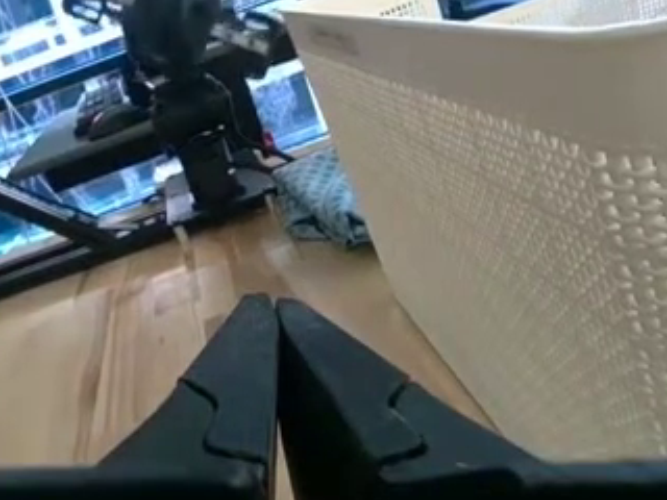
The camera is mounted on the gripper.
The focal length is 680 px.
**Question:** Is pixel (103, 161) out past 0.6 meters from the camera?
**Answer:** yes

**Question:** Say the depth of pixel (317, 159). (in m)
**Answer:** about 0.689 meters

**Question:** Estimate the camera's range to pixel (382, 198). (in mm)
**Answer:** about 384 millimeters

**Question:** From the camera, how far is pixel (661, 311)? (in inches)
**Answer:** about 6.6 inches

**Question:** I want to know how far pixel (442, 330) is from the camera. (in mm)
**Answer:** about 388 millimeters

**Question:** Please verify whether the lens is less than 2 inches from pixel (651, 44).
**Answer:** no

